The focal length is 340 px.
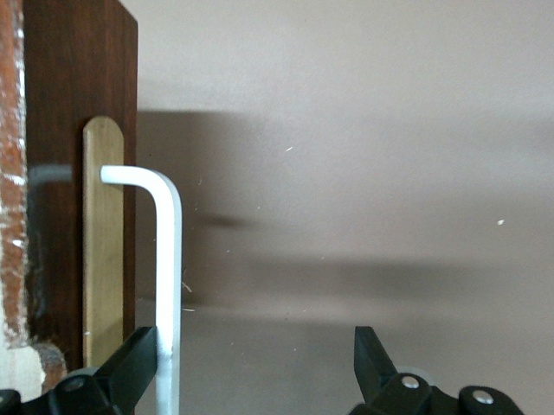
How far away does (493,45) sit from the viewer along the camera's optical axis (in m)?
0.27

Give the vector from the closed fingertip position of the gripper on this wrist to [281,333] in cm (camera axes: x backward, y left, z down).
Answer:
(-13.5, -1.2, 4.7)

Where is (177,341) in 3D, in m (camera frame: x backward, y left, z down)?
(-0.151, 0.046, 0.059)

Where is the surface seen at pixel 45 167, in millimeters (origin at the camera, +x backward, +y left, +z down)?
(-123, 87, -16)

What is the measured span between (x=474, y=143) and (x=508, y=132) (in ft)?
0.09

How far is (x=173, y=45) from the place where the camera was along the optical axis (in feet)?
0.94

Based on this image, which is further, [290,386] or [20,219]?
[290,386]

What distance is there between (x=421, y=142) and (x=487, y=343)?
0.605 feet

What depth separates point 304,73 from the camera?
281 millimetres

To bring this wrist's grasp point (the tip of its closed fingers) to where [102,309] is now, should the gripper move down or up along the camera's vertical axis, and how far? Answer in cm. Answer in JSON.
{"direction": "up", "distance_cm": 1.8}

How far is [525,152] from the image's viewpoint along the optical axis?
0.28 m

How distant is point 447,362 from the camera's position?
293 millimetres

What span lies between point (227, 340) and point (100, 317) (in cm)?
17.3

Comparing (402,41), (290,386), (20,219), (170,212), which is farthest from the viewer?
(290,386)

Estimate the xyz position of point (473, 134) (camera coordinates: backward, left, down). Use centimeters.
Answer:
(-27.8, -16.1, -6.4)

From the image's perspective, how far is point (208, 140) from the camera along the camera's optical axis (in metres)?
0.29

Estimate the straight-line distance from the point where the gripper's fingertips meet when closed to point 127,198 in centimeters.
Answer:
9.5

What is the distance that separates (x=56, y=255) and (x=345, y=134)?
22.6 centimetres

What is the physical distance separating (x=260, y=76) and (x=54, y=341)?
0.24 meters

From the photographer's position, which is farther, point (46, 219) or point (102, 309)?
point (102, 309)

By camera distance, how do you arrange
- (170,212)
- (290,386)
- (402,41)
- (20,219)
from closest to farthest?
(20,219)
(170,212)
(402,41)
(290,386)

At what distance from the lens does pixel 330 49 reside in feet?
0.92

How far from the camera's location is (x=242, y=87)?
285mm

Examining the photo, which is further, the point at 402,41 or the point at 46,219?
the point at 402,41

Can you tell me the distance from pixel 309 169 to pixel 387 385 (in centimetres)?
20.3

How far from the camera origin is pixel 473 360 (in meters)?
0.29

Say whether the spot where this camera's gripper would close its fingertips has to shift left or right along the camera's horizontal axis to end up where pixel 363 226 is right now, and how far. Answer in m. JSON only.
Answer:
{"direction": "right", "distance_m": 0.083}
